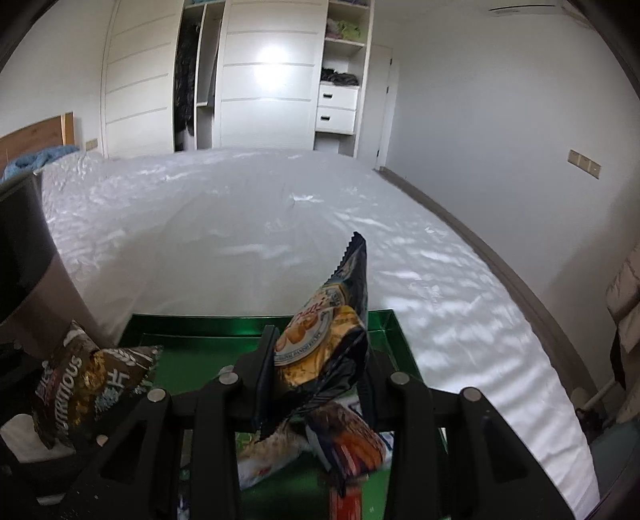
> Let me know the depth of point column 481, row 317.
11.4in.
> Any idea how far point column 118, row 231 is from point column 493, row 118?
89.4in.
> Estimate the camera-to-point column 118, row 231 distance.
15.2in.
